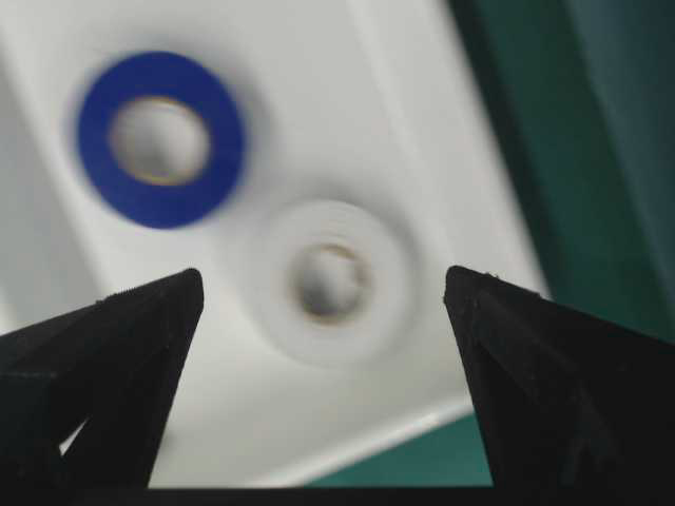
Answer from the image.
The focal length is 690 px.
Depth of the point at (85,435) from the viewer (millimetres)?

121 millimetres

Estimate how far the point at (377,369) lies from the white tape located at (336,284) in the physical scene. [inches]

1.9 inches

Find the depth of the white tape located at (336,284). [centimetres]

31.1 centimetres

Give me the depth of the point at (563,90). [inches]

13.4 inches

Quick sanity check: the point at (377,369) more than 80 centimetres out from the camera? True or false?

False

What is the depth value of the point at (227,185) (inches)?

11.4 inches

